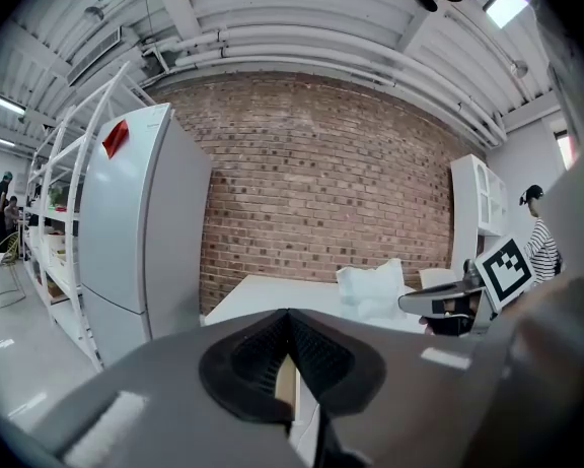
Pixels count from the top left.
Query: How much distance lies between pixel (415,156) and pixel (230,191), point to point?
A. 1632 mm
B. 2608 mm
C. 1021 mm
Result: A
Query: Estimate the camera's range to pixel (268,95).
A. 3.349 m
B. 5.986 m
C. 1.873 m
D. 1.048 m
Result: D
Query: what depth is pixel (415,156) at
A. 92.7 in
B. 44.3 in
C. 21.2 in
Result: B
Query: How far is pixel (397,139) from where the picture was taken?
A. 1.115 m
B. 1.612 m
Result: A
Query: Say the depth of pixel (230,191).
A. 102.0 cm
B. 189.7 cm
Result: A
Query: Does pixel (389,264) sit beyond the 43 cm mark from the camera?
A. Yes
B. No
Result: B
